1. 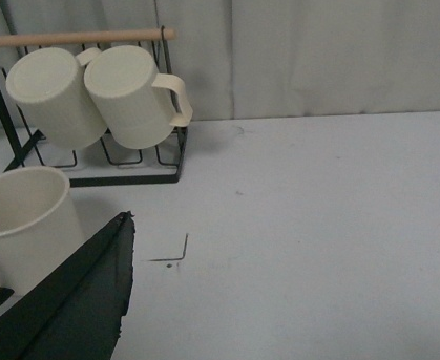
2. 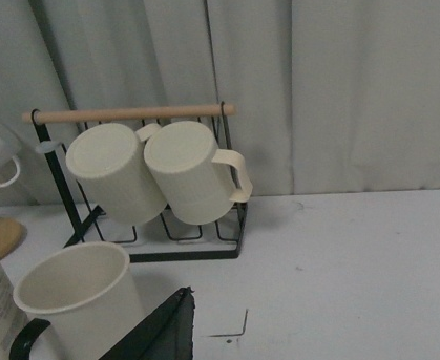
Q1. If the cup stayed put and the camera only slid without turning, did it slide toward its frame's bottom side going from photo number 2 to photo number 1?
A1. yes

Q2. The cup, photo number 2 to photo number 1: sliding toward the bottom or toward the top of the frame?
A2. toward the top

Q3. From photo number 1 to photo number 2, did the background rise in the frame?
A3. no

